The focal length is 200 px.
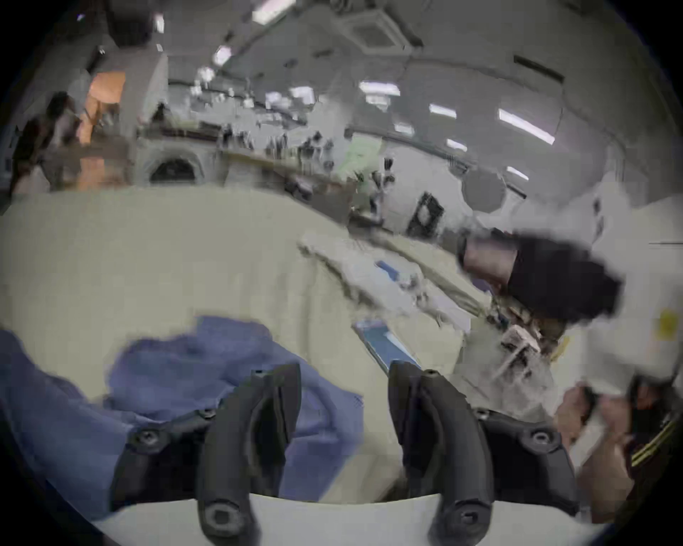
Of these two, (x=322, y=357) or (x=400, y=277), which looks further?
(x=400, y=277)

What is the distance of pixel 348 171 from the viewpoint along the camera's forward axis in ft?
16.234

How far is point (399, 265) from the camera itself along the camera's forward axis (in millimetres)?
639

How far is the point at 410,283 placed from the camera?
59.3 centimetres

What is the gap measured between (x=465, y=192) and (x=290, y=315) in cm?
386.7

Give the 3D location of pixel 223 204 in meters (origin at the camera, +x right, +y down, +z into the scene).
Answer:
(-0.455, -0.265, 0.667)

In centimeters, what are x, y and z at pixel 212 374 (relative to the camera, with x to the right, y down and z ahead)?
(-14.8, 11.5, 18.2)

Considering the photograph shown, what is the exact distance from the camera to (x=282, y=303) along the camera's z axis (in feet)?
1.185

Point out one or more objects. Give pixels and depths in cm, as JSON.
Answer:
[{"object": "shirt", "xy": [206, 373], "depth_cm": 17.9}]

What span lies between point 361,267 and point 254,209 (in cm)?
51.1

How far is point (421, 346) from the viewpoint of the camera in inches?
15.40

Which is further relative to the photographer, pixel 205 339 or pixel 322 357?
pixel 322 357

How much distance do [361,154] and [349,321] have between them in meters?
5.434

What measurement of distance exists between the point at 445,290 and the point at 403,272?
97.0 cm

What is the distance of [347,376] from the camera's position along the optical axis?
280 mm

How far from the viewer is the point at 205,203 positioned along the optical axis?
24.16 inches

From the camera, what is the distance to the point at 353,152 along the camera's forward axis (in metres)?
4.917

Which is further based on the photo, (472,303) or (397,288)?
(472,303)
